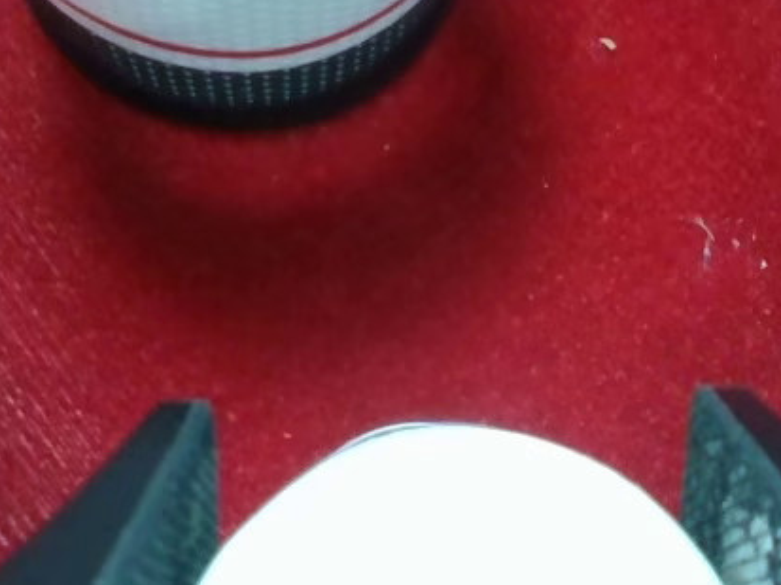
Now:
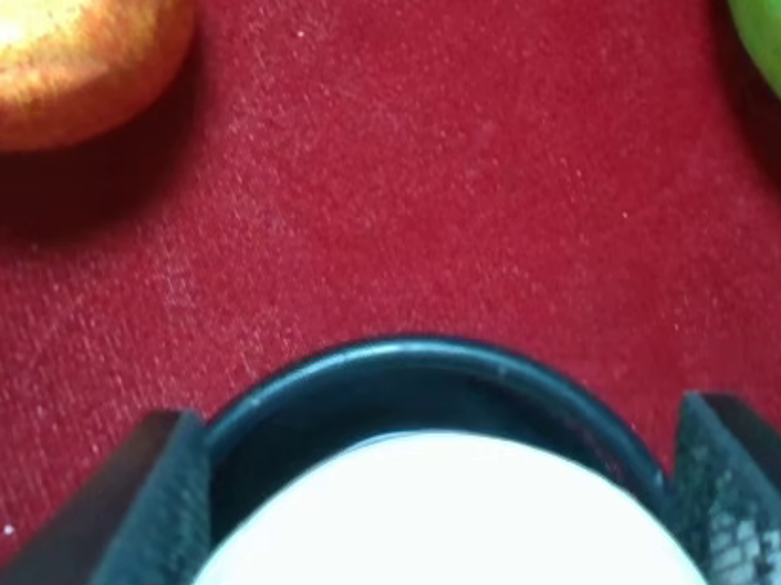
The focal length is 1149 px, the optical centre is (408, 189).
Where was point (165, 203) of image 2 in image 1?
out of view
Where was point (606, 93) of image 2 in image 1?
out of view
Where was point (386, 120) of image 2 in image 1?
out of view
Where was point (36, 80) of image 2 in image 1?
out of view
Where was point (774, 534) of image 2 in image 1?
on the gripper
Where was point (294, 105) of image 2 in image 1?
out of view
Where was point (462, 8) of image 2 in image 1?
out of view
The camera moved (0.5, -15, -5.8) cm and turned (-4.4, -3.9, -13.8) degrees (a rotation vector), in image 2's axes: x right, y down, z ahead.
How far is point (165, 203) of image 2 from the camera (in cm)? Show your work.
Match in image 1: out of view, so can't triangulate
Depth by eye ≈ 27.2 cm
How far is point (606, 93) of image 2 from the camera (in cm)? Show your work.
Match in image 1: out of view, so can't triangulate
Depth by eye ≈ 28.4 cm
